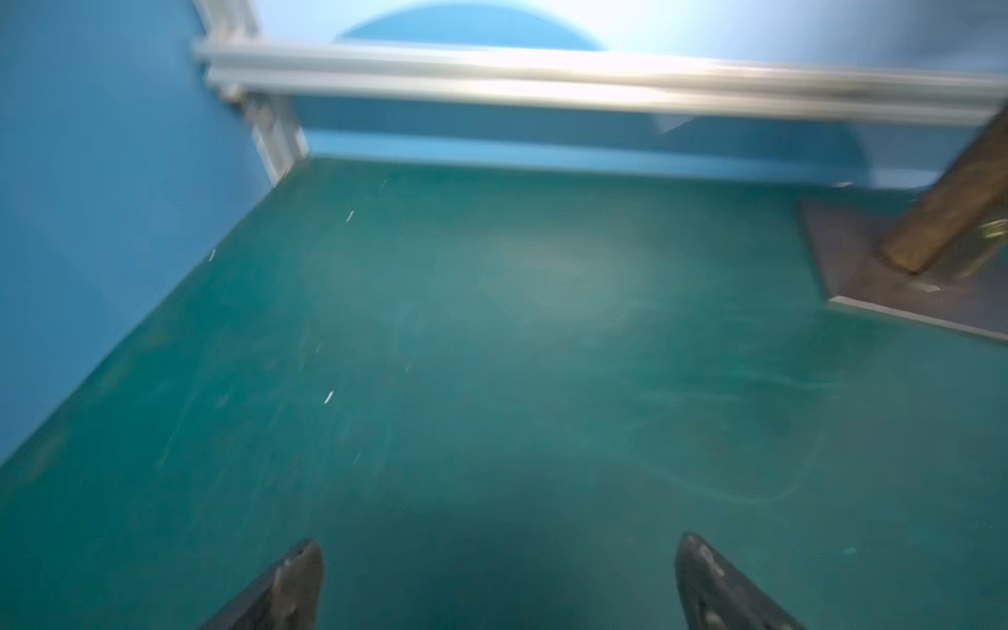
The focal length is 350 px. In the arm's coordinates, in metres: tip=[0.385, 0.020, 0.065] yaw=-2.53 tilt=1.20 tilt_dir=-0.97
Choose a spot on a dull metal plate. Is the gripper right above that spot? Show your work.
Dull metal plate: pixel (904, 300)
Where the gripper would land: (493, 585)
Offset right in the picture ~ 0.281 m
Offset up in the picture ~ 0.156 m
Picture right, in the arm's axes = (cos(yaw), sin(yaw)) = (cos(-2.53), sin(-2.53)) = (-0.819, -0.574)
Picture up, in the arm's axes = (-sin(yaw), cos(yaw)) = (0.574, -0.819)
Move = offset right * picture right + offset up * picture up = 0.281 * (-0.819, -0.574) + 0.156 * (0.574, -0.819) = (-0.141, -0.289) m
Goal = tip + move = (0.385, 0.020) + (-0.141, -0.289) = (0.244, -0.269) m
Length of the move = sqrt((-0.141)**2 + (-0.289)**2) = 0.322 m
Lined up (within 0.02 m)? 0.322 >= 0.02, so no
